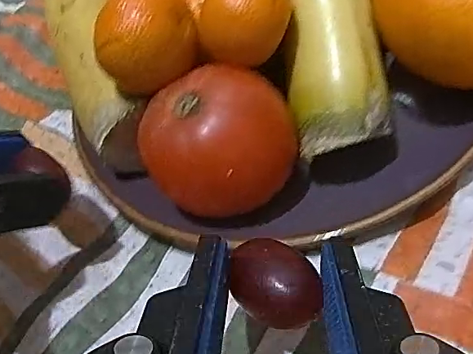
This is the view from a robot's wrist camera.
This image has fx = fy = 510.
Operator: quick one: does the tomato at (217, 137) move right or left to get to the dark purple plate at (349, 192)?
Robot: right
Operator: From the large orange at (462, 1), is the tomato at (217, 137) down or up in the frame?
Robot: down
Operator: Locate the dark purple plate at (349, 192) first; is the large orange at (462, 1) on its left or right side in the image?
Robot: right
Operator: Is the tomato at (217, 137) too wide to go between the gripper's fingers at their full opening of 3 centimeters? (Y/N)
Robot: Y
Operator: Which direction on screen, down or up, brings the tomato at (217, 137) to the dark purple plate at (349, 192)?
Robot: down
